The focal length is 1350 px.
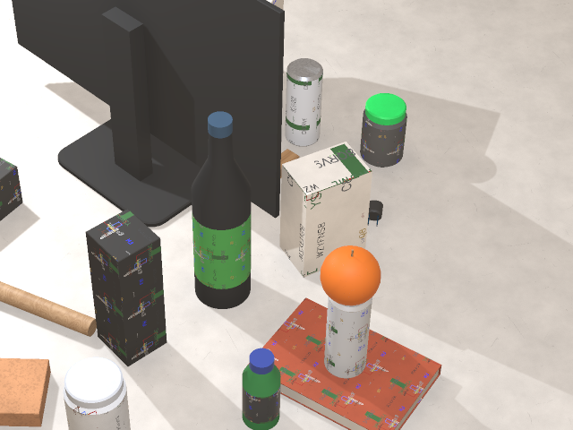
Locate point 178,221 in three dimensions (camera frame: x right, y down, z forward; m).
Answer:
(-0.154, 0.010, 1.921)

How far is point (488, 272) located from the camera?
1863 mm

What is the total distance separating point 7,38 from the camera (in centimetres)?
221.7

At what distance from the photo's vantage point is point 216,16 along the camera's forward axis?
1665 mm

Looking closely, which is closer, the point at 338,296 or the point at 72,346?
the point at 338,296

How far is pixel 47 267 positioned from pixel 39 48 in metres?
0.370

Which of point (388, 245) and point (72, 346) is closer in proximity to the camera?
point (72, 346)

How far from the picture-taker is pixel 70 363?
1.732 metres

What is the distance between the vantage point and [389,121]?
76.55 inches

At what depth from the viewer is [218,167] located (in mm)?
1654

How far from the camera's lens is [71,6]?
1.899 m

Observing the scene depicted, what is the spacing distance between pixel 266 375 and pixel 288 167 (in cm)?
30.9

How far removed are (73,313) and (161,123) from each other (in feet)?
1.007

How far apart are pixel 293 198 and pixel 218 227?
135 millimetres

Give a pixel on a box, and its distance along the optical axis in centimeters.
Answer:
[323, 205], 176.8 centimeters

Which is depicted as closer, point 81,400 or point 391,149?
point 81,400

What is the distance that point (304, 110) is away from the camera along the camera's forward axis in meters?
1.986

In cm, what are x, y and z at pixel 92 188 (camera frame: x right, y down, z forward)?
(-28.2, -3.8, 195.9)
